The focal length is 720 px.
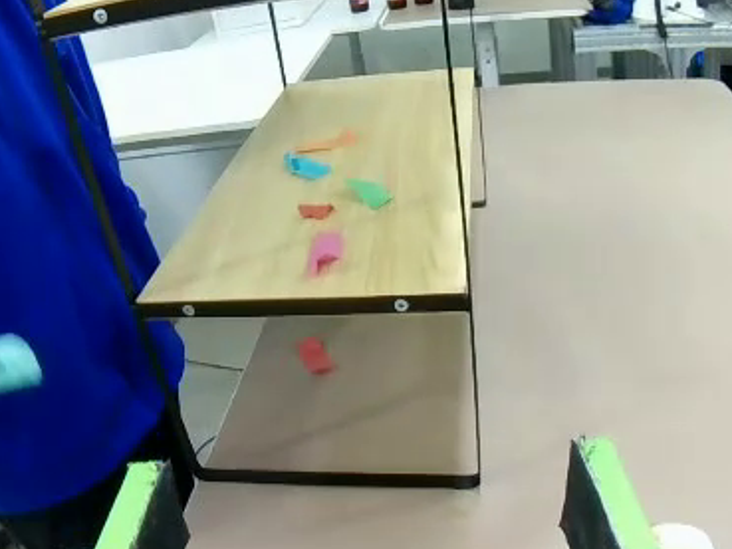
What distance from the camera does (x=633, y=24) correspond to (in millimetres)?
1956

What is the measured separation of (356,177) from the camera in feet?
1.732

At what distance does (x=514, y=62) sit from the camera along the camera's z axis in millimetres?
3379

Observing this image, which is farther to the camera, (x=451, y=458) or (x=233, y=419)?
(x=233, y=419)

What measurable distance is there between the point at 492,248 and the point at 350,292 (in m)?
0.347

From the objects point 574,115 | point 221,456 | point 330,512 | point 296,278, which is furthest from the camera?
point 574,115

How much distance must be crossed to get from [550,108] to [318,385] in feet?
2.067

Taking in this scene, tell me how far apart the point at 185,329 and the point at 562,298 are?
5.502 feet

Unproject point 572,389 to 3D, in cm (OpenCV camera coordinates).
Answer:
(16.0, 8.9, 53.8)

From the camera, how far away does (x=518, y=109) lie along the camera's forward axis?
3.366ft

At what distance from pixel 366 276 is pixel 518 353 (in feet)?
0.724

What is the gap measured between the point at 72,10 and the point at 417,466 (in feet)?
1.209

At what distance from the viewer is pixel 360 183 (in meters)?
0.511

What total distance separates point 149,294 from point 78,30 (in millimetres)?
169

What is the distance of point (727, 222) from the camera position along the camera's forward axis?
700mm

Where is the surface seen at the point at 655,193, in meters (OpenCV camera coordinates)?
(0.330, -0.090, 0.772)

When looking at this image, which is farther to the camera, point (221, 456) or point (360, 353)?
point (360, 353)

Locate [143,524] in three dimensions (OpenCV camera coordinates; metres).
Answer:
(-0.039, 0.044, 0.118)

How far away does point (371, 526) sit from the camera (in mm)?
457

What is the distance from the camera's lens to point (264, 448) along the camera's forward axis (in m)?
0.530

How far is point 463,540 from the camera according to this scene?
0.438 metres

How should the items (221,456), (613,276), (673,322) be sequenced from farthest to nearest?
1. (613,276)
2. (673,322)
3. (221,456)
